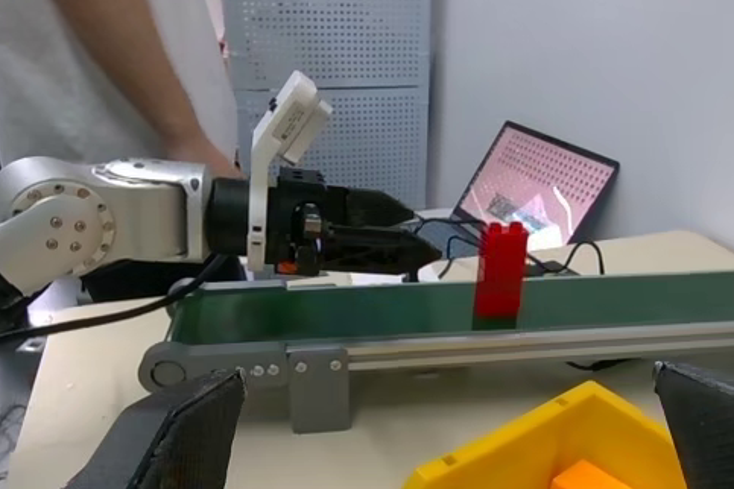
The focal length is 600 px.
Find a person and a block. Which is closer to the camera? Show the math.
Person: at (96, 58), depth ≈ 65.9 cm
Block: at (499, 272), depth ≈ 42.7 cm
Compare the depths: 42.7 < 65.9
Closer to the camera: block
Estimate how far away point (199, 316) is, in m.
0.43
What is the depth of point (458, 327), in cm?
43.1
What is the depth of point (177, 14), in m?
0.72
